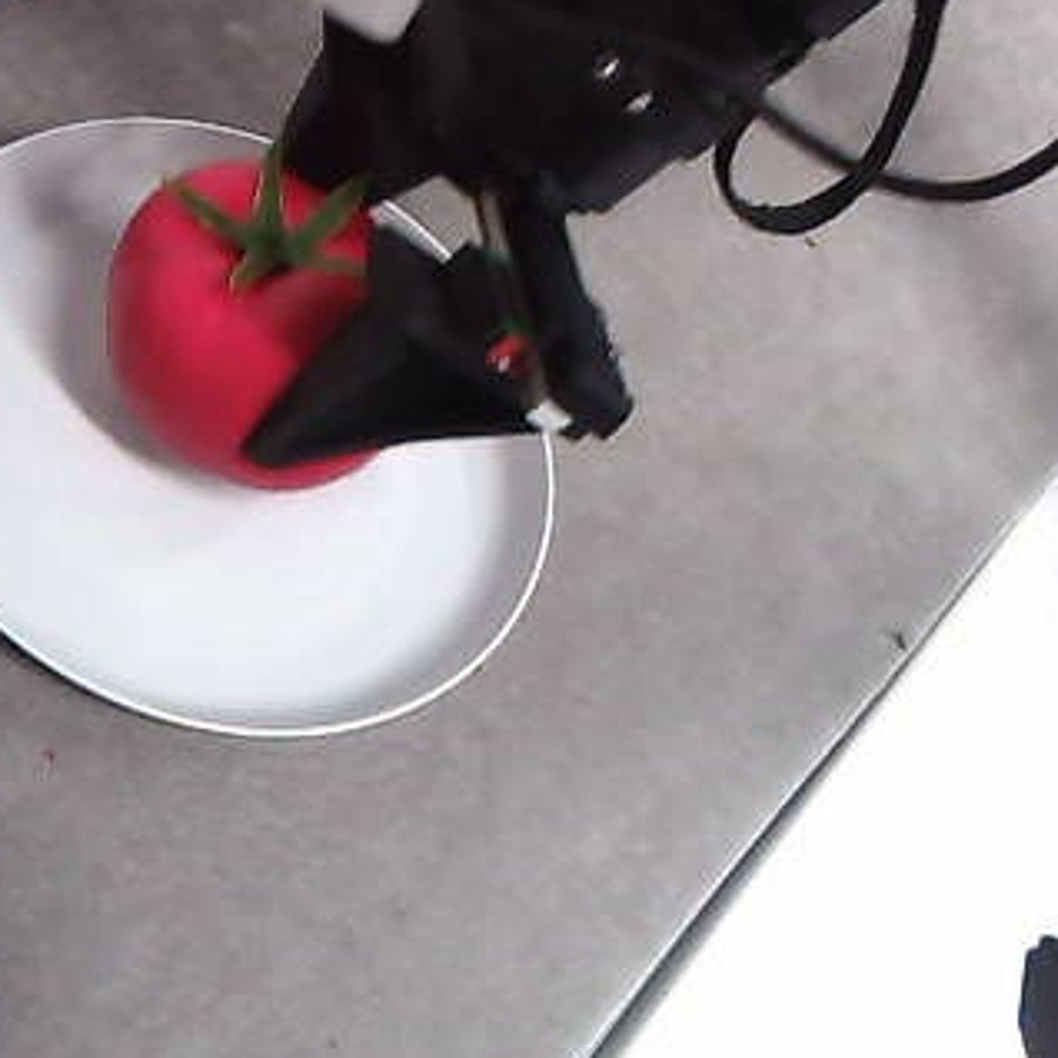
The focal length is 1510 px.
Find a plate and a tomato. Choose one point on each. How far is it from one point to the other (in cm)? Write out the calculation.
Plate: at (224, 607), depth ≈ 40.0 cm
Tomato: at (237, 271), depth ≈ 35.9 cm
Gap in the image plane ≈ 8.0 cm
Depth gap = 40.0 - 35.9 = 4.1 cm
Straight-line distance = √(gap in the image plane² + depth gap²) = √(8.0² + 4.1²) = 9.0 cm
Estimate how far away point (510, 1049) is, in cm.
38.9
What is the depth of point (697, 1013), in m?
0.419
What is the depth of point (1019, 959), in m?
0.479
